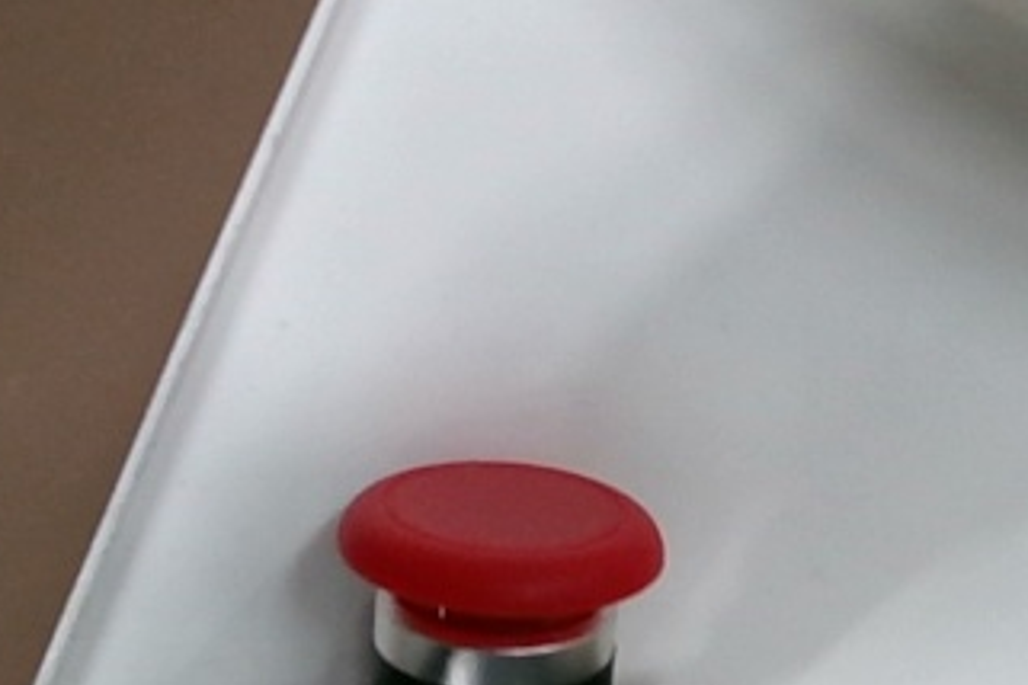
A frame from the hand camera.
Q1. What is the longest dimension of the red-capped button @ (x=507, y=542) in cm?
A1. 3.6 centimeters.

